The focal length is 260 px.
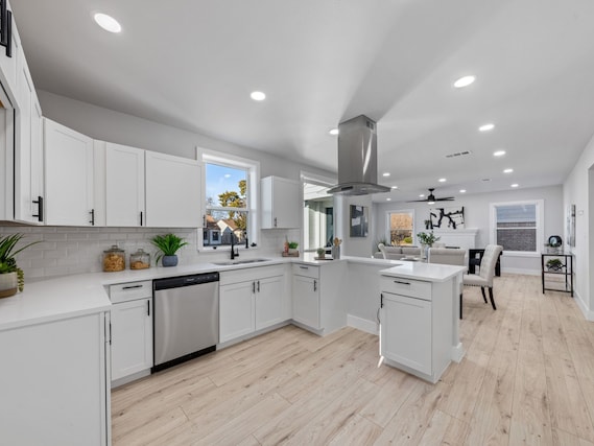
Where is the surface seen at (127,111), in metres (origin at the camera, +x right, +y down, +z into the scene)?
(-1.81, -1.19, 2.67)

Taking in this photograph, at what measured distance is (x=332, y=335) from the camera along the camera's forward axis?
321 centimetres

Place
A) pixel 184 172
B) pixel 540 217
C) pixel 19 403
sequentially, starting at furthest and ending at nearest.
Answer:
pixel 540 217, pixel 184 172, pixel 19 403

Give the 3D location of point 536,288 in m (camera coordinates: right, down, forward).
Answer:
(5.26, 1.45, 5.77)

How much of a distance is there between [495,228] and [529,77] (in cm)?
760

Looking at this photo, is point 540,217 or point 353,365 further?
point 540,217

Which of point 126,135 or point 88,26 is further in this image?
point 126,135

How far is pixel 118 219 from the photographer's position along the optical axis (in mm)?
2397

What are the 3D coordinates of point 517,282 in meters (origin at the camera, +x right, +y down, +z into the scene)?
(5.44, 1.47, 6.45)

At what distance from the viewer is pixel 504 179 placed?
6312mm

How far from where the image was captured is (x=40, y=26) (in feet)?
5.13

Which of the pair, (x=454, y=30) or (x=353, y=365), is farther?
(x=353, y=365)

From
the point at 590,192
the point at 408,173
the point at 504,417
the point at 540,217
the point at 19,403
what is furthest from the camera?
the point at 540,217

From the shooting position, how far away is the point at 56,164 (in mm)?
1926

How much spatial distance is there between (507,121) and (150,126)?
163 inches

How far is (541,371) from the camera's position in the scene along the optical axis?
244 centimetres

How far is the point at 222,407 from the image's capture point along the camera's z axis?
192 centimetres

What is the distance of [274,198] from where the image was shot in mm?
3854

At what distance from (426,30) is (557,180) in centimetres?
748

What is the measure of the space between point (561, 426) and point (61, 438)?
2984 millimetres

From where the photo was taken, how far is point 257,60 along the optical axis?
1903 millimetres

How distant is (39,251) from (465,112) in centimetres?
433

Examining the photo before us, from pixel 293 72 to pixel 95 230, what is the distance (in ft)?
7.90
